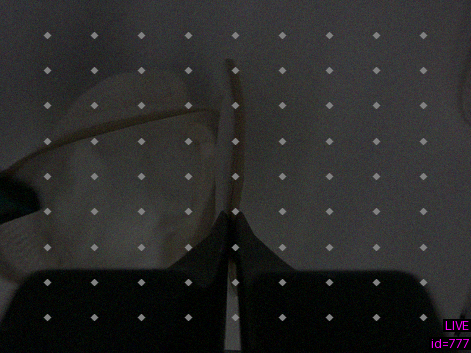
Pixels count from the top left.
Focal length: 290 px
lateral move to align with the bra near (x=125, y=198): 10.5 cm left
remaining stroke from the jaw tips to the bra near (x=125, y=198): 8.8 cm
